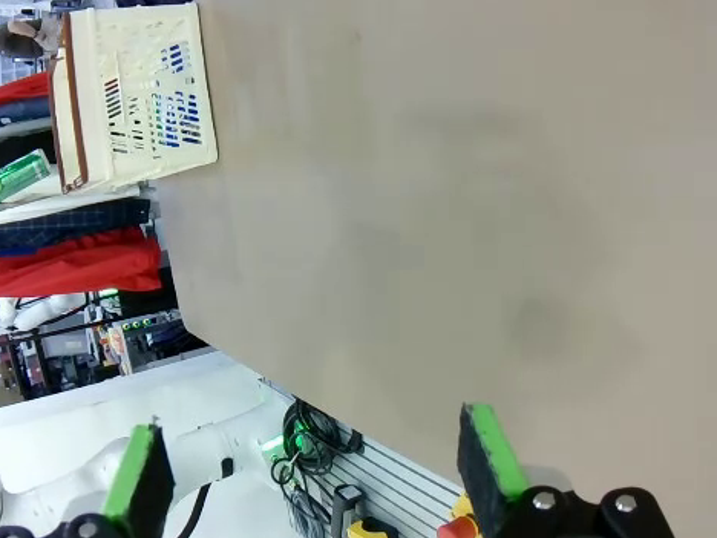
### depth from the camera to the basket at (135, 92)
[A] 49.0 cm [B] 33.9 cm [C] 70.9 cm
[C]

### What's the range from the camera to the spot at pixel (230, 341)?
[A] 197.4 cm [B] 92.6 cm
[B]

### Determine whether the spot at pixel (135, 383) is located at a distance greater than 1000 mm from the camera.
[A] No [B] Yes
[B]

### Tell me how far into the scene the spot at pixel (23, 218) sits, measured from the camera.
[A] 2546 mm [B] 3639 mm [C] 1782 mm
[C]

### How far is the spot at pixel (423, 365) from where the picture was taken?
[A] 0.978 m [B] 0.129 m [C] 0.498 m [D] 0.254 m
[C]

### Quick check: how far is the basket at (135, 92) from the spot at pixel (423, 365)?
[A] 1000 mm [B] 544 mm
[B]

